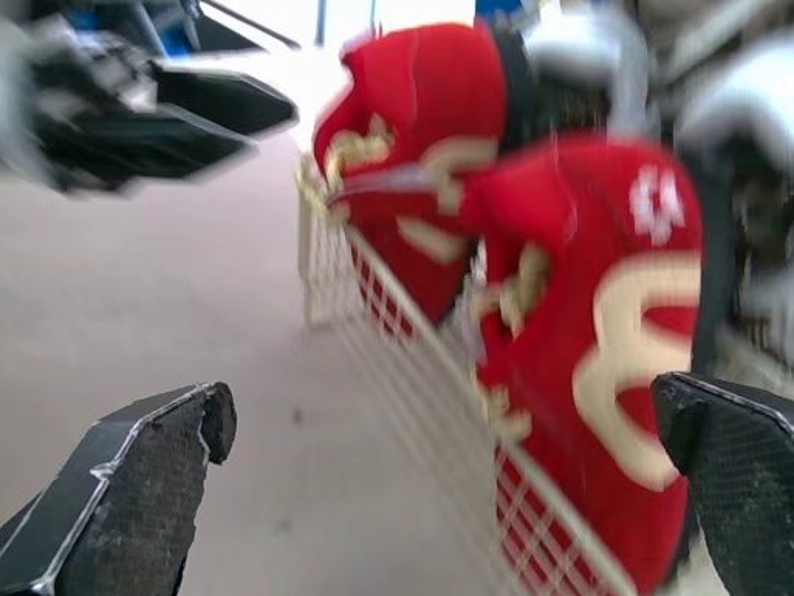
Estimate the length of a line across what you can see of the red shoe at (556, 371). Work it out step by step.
Actual span ≈ 6.5 cm
Edges: (479, 379), (690, 358)
Apparent span = √((690 - 479)² + (379 - 358)²) = 212 px
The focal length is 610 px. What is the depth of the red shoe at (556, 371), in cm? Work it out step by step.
Depth = focal length × actual span / apparent span = 610 × 6.5 / 212 = 18.7 cm
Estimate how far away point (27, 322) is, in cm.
37.1
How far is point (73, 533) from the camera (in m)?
0.06
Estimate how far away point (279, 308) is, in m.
0.40
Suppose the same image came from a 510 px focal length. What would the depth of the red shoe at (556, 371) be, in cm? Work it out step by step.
Depth = focal length × actual span / apparent span = 510 × 6.5 / 212 = 15.6 cm
